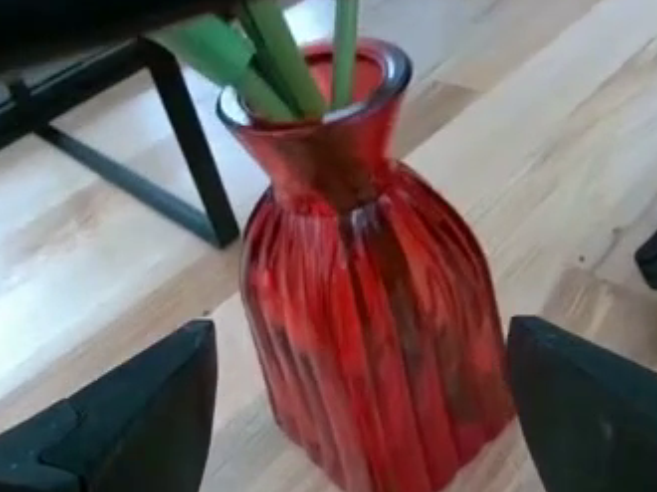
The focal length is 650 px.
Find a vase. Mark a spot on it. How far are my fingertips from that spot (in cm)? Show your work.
Where the fingertips would meet: pixel (368, 348), depth ≈ 11.0 cm
Vase: pixel (369, 289), depth ≈ 13.6 cm
Ahead = object depth − fingertip depth = 13.6 − 11.0 = 2.6 cm
Right of the fingertips ≈ 0.3 cm
Down from the fingertips ≈ -0.8 cm
Total distance = √(ahead² + right² + down²) = √(2.6² + 0.3² + (-0.8)²) = 2.7 cm
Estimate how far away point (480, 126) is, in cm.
29.3
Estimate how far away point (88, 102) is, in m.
0.414
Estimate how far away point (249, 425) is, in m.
0.199
